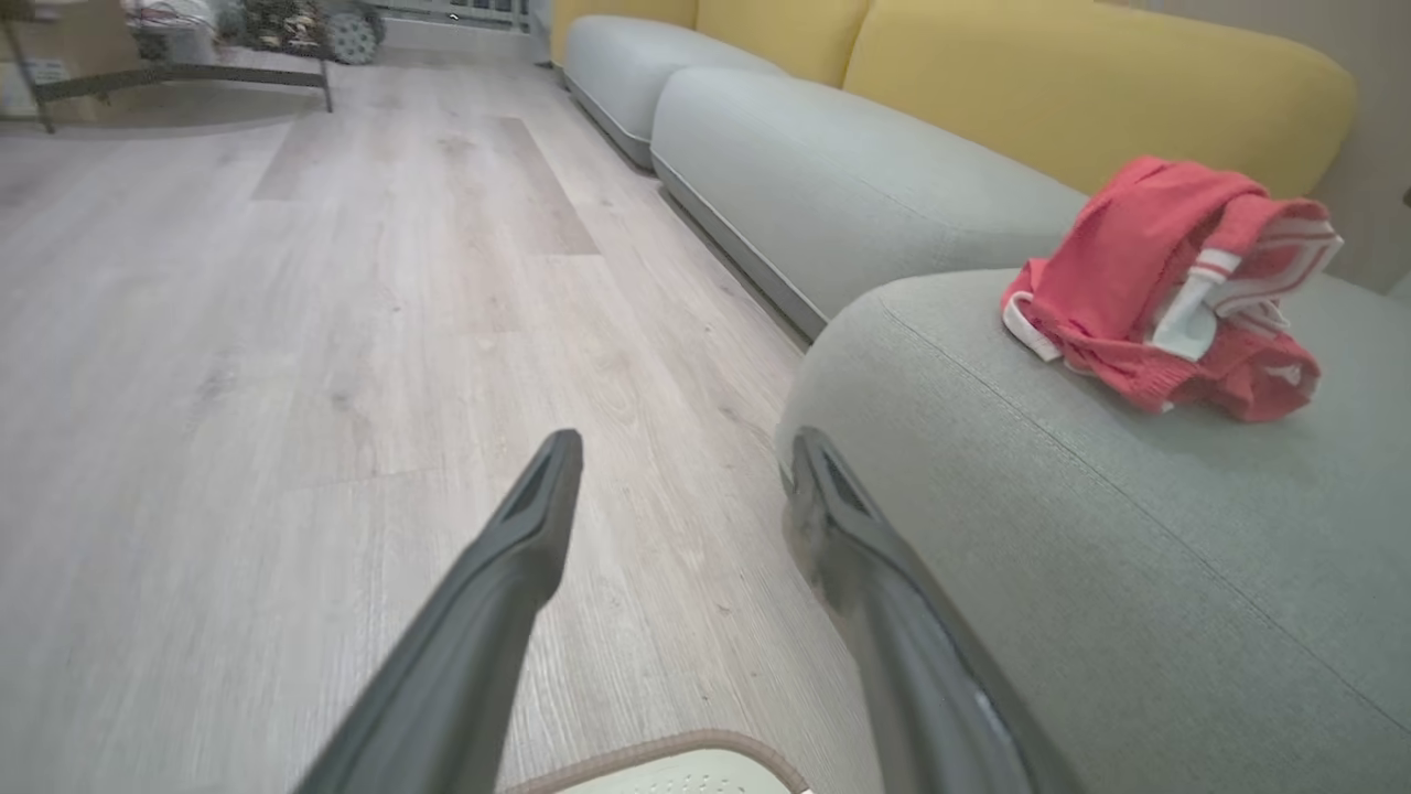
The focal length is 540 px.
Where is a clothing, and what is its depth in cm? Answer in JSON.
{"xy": [1169, 287], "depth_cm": 35.7}
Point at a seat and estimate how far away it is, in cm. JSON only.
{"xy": [1047, 528], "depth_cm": 36.8}
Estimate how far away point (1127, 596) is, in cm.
32.8
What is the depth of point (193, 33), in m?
1.900
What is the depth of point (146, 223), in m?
1.052
